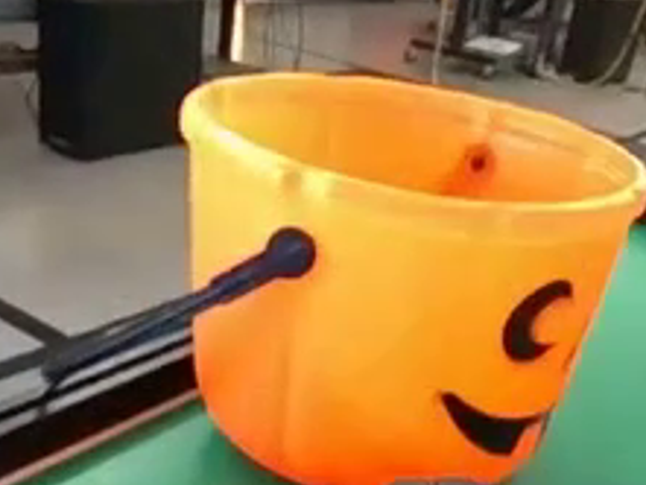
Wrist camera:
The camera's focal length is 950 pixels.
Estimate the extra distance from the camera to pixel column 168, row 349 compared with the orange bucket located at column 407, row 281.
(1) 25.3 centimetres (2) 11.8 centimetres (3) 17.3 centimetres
(2) 11.8 centimetres
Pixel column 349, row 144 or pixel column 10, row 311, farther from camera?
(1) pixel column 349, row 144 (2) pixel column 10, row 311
(2) pixel column 10, row 311
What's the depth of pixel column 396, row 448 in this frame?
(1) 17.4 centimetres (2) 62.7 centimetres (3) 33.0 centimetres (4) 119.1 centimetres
(3) 33.0 centimetres
